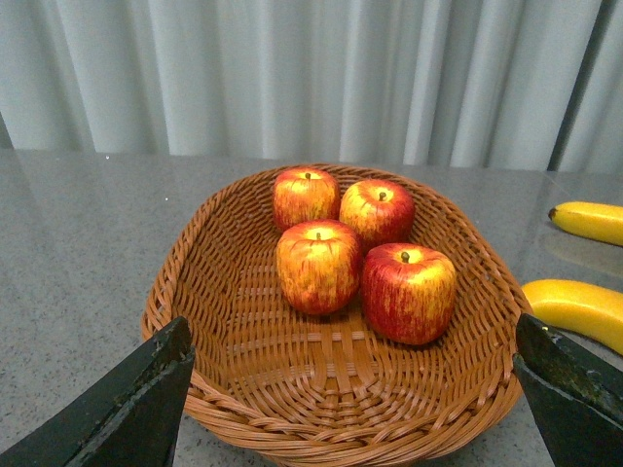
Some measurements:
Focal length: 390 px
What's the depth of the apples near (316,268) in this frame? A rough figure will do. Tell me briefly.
Looks like 11 inches.

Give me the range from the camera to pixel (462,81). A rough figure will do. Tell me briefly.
It's roughly 24 inches from the lens.

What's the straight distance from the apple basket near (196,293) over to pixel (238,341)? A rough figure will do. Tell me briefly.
Best guess: 2 inches.

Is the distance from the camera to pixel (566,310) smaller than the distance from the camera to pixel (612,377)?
no

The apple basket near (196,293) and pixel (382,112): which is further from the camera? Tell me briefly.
Pixel (382,112) lies farther out.

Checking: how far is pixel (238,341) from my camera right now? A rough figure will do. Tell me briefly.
Pixel (238,341) sits about 11 inches away.

